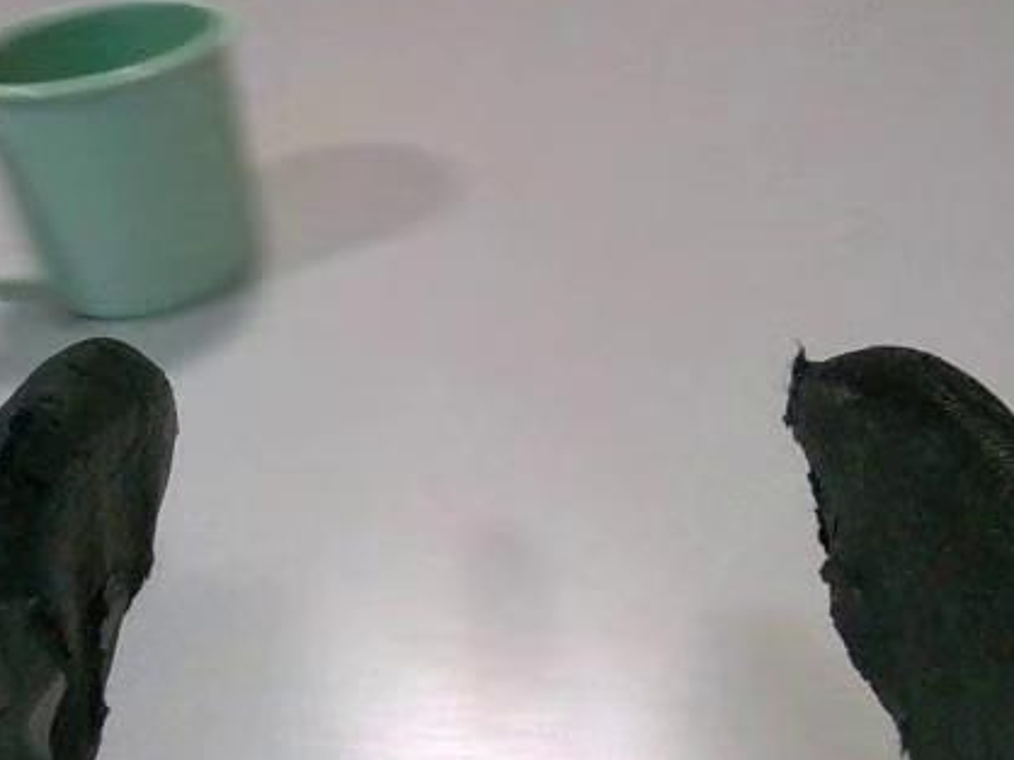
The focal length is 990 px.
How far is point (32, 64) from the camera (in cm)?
31.4
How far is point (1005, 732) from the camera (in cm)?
7.0
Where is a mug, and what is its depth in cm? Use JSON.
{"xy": [107, 105], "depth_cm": 27.2}
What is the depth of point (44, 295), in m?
0.329
